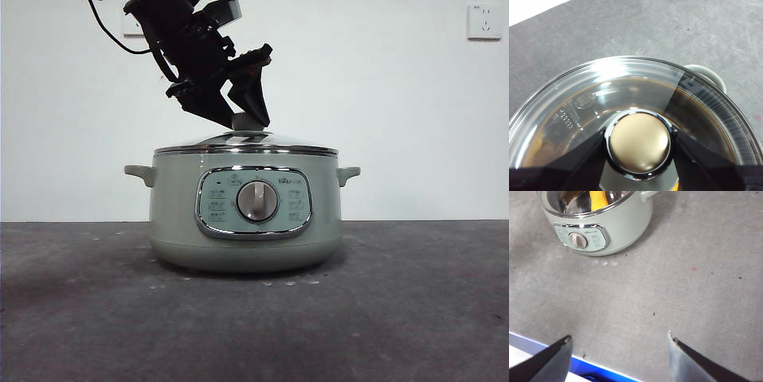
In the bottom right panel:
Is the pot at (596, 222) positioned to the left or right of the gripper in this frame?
left
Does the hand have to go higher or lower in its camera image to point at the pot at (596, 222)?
up
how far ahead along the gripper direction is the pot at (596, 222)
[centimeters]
31.2
